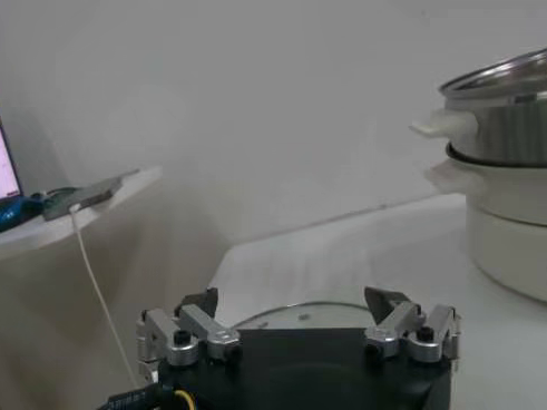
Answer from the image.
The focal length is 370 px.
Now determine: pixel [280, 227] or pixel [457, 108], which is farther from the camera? Pixel [280, 227]
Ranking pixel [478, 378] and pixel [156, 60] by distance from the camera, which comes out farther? Pixel [156, 60]
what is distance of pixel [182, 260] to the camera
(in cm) 82.8 cm
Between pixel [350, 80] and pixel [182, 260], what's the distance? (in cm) 51.8 cm
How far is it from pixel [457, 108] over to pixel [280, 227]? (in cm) 46.4 cm
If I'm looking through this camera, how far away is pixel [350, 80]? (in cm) 66.5 cm
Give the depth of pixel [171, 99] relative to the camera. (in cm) 71.9 cm
